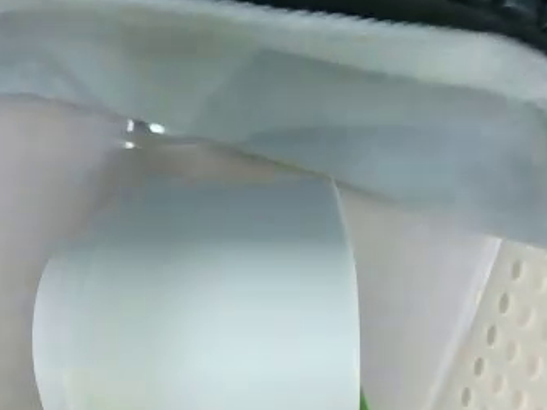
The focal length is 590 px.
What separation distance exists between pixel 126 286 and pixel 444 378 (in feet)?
0.52

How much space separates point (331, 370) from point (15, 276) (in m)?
0.12

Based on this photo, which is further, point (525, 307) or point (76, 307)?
point (525, 307)

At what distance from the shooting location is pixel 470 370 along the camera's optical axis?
0.19 meters

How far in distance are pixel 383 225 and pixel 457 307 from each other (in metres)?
0.04

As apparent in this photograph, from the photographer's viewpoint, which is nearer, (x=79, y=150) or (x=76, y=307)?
(x=76, y=307)

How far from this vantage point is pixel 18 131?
162 mm

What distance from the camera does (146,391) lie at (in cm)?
8.0

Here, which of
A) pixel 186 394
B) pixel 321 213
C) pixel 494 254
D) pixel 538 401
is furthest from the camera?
pixel 494 254

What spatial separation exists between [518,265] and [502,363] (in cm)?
3.2

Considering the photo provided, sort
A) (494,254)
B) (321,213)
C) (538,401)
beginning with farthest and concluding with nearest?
(494,254) → (538,401) → (321,213)

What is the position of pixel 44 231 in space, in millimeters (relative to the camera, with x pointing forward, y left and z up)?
(166, 69, -7)

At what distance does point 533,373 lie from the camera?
16.3cm

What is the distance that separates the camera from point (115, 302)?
8.2 centimetres

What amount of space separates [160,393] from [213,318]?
1.3 centimetres

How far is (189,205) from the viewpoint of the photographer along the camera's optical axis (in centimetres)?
10.4

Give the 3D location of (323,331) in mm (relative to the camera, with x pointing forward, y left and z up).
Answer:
(83, -7, -18)

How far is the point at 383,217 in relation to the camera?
19.6cm

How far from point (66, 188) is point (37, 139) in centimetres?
1.7

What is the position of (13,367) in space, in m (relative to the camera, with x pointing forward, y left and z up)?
(0.164, 0.080, -0.050)

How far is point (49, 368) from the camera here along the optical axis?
0.259 ft

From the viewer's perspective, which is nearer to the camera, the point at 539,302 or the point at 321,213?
the point at 321,213

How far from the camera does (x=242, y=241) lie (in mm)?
91
